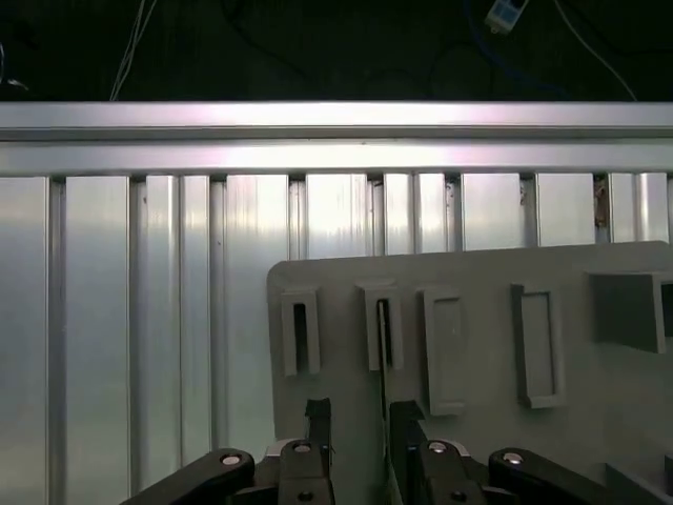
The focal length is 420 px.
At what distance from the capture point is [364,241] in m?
0.211

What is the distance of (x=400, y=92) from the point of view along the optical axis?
1054 mm

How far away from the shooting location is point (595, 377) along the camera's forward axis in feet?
0.673

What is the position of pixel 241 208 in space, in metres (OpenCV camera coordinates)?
(-0.048, -0.025, 0.210)

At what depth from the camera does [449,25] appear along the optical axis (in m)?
1.064

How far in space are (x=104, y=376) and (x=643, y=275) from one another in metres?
0.250

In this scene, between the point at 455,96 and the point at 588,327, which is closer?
the point at 588,327

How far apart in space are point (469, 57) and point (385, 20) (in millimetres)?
236

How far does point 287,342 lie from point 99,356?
9.9cm

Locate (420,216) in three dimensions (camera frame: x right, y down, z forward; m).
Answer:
(0.043, -0.021, 0.213)

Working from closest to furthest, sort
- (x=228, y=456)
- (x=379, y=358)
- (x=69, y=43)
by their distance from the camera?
1. (x=228, y=456)
2. (x=379, y=358)
3. (x=69, y=43)

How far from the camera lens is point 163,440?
8.01 inches

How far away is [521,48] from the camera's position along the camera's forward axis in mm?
1071

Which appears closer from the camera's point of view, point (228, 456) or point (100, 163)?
point (228, 456)

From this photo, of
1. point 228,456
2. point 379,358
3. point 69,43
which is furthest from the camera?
point 69,43

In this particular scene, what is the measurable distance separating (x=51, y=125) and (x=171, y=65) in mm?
972

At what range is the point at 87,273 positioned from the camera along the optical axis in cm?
20.5

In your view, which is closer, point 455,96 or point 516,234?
point 516,234

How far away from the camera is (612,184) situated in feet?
0.710

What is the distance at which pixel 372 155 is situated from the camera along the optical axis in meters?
0.213

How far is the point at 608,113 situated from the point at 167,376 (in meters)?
0.264

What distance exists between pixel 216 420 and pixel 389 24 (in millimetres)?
1106

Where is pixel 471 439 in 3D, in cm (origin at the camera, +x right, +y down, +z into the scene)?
(6.6, 8.8, 20.1)
